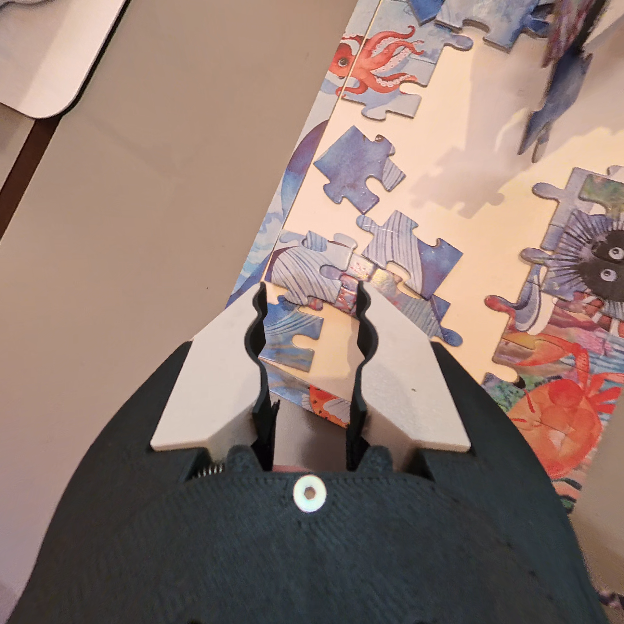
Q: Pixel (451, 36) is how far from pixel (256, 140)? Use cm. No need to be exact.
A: The estimated distance from pixel (451, 36) to pixel (256, 140) is 13 cm.
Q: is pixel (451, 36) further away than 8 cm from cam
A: yes
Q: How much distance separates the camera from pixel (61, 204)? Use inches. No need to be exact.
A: Pixel (61, 204) sits 7 in from the camera.
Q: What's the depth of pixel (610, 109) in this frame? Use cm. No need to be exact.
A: From where the picture was taken, pixel (610, 109) is about 14 cm away.
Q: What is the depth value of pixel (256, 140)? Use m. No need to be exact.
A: In this image, the depth of pixel (256, 140) is roughly 0.17 m.
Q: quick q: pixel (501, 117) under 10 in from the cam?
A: yes
